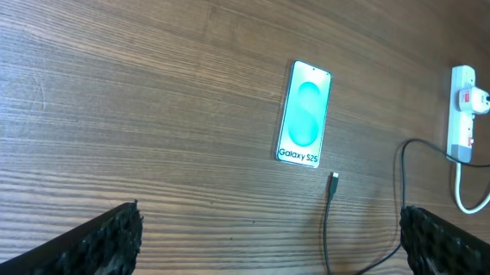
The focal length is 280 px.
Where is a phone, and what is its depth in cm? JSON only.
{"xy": [305, 107], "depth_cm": 40.4}
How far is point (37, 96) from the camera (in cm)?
26.2
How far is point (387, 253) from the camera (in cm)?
48.2
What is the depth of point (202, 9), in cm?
34.6
